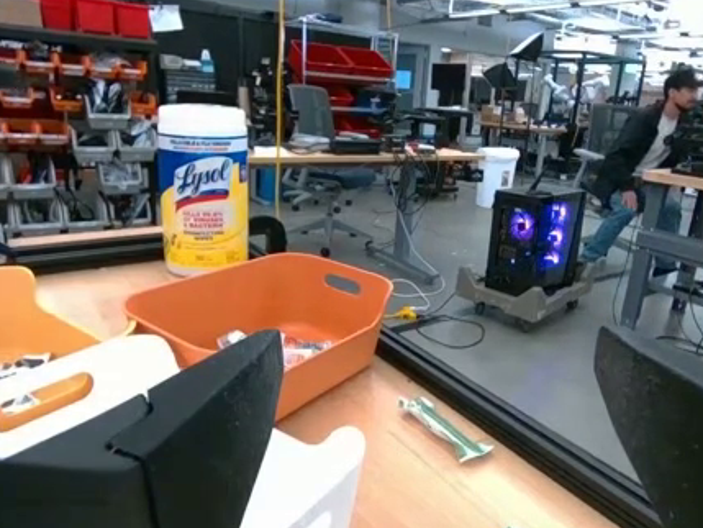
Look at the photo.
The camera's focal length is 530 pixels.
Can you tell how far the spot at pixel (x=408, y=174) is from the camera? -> 3008 mm
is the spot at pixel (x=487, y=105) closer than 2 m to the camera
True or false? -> False
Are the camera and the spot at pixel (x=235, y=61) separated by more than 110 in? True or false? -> True
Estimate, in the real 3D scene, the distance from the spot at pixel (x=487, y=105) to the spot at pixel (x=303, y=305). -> 4551 mm
